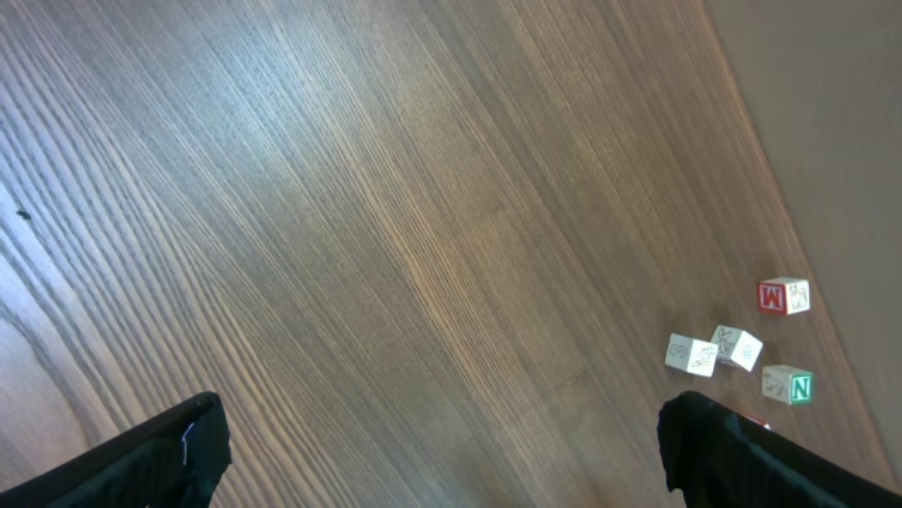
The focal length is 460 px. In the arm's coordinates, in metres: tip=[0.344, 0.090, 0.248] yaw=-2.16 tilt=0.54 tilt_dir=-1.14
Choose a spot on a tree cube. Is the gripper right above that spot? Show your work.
Tree cube: at (691, 357)
Spot straight below the gripper: (348, 297)
Error right in the picture ~ 0.298 m
Error up in the picture ~ -0.058 m
Picture right, in the arm's axes = (cos(yaw), sin(yaw)) = (cos(-2.16), sin(-2.16)) = (-0.556, -0.831)
Picture up, in the arm's axes = (-sin(yaw), cos(yaw)) = (0.831, -0.556)
Move = error right * picture right + error up * picture up = 0.298 * (-0.556, -0.831) + (-0.058) * (0.831, -0.556) = (-0.214, -0.215) m
Target = tip + move = (0.344, 0.090) + (-0.214, -0.215) = (0.130, -0.125) m
Length of the move = sqrt((-0.214)**2 + (-0.215)**2) = 0.303 m
Lined up (within 0.02 m)? 0.303 >= 0.02, so no
